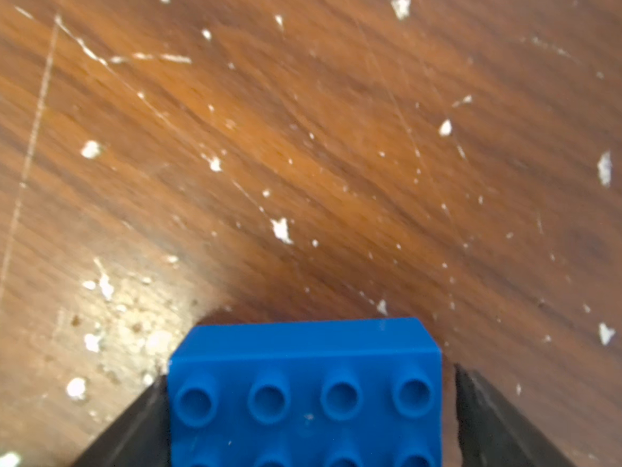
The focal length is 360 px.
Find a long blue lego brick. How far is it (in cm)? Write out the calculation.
Pixel: (307, 406)
Endpoints: (171, 413), (441, 404)
Apparent size = sqrt((441 - 171)**2 + (413 - 404)**2) = 270 px
Actual size ~ 5.9 cm
Depth = focal length * actual size / apparent size = 360 * 5.9 / 270 = 7.9 cm
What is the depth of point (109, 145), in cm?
9.7
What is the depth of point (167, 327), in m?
0.099
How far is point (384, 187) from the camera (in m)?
0.099
